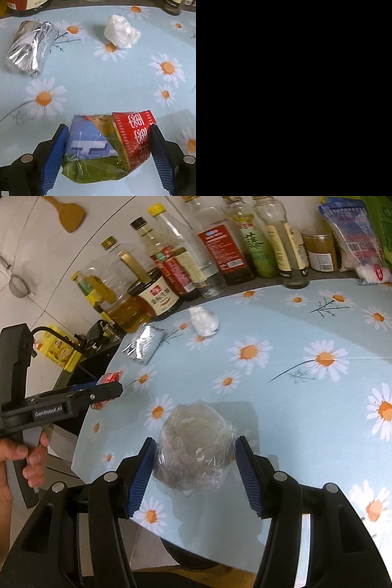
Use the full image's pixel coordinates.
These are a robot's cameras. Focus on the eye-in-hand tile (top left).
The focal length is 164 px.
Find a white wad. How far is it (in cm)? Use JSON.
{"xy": [120, 31], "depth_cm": 23.5}
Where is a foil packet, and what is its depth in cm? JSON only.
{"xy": [30, 49], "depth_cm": 18.8}
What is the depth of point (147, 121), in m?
0.11
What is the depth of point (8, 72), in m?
0.22
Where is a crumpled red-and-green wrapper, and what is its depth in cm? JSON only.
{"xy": [109, 148], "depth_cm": 9.7}
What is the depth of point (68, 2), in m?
0.31
